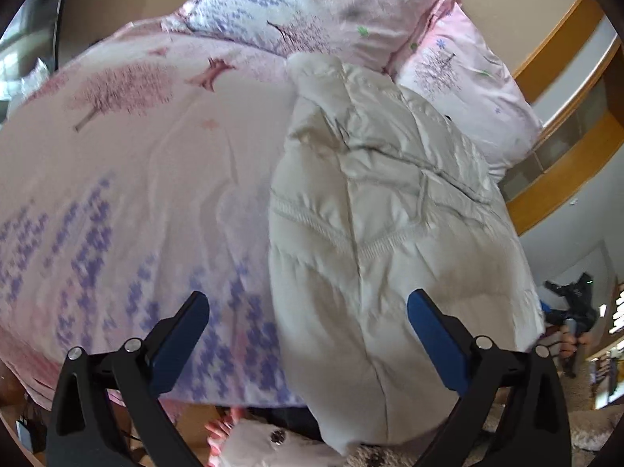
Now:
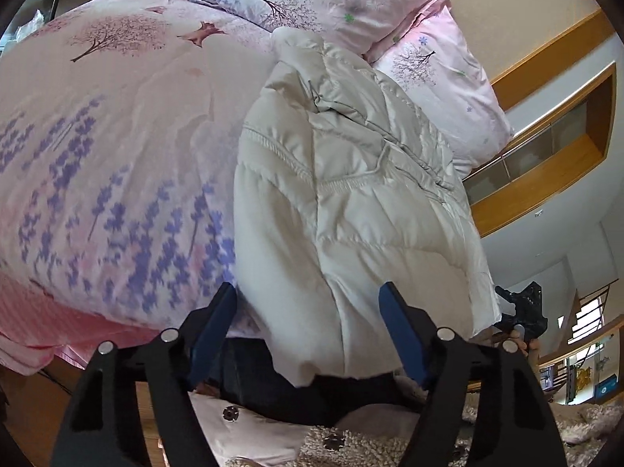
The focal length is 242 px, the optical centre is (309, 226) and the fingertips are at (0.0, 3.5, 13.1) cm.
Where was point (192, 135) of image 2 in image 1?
[216, 208]
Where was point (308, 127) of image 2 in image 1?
[342, 180]
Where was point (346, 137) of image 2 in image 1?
[382, 182]
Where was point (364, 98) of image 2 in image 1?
[395, 127]
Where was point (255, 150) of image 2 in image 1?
[287, 228]
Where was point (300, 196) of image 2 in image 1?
[341, 273]
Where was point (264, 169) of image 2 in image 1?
[300, 251]
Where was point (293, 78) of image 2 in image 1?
[318, 118]
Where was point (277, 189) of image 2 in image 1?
[316, 273]
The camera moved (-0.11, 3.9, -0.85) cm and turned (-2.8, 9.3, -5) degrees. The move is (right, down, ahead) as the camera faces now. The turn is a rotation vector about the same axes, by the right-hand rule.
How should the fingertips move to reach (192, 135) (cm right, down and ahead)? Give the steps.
In image 1: (216, 208)
Lens distortion: too large to triangulate
Depth by eye ≈ 15.1 cm
Right of the camera ≈ -8.5 cm
Down from the camera ≈ -6.5 cm
From the fingertips = (right, down, depth) - fingertips = (-8.5, -6.5, 15.1) - (0.0, 3.5, 13.1) = (-8.5, -10.0, 2.0) cm
If I closed now, would that point be between the fingertips? no
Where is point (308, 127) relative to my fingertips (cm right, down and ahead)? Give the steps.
In image 1: (342, 180)
Lens distortion: too large to triangulate
Depth by eye ≈ 18.0 cm
Right of the camera ≈ -0.1 cm
Down from the camera ≈ -7.8 cm
From the fingertips = (right, down, depth) - fingertips = (-0.1, -7.8, 18.0) - (0.0, 3.5, 13.1) = (-0.1, -11.3, 4.9) cm
If I closed now, would that point be between the fingertips? no
